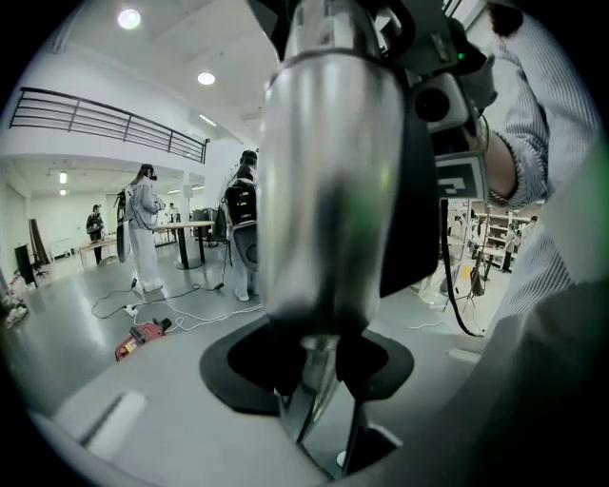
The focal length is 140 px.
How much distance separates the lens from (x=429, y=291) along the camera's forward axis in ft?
4.786

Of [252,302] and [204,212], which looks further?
[204,212]

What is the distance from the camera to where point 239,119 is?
5.573m

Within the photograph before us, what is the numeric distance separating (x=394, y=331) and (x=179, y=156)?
20.509 ft

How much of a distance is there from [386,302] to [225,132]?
8.658 metres

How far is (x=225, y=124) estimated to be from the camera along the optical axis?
501.9 cm

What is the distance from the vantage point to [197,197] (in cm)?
465.4

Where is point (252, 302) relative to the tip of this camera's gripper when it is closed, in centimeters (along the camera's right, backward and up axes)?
(-53.0, -126.9, -58.9)

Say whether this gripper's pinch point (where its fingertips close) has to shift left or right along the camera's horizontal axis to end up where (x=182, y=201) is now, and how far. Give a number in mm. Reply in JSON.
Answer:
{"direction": "left", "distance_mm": 3710}

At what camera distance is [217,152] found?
403.0cm

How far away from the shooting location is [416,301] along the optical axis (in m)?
1.376

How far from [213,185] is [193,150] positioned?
162.8 centimetres

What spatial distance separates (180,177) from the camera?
358.2cm

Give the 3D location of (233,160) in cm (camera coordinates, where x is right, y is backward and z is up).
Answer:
(-218.8, -393.1, 256.5)

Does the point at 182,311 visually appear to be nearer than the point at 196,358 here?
No

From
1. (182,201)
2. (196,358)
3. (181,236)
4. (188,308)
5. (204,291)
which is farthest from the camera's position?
(182,201)

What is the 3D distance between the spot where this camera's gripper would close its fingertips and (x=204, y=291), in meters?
1.880

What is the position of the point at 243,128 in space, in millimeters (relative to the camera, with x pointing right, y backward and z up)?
(-3097, -6003, 5840)

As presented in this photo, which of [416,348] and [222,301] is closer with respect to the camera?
[416,348]

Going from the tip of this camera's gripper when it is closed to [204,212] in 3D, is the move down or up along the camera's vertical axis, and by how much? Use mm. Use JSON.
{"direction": "up", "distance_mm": 967}

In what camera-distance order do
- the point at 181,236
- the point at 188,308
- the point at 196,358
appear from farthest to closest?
1. the point at 181,236
2. the point at 188,308
3. the point at 196,358

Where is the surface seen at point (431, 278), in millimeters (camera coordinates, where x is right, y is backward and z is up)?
(1660, -1460, -479)

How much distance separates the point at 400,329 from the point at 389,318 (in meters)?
0.171

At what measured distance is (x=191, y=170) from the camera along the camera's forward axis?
3810mm

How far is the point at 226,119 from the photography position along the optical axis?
4.944 m

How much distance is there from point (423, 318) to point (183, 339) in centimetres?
213.3

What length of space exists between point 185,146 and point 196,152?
50.7cm
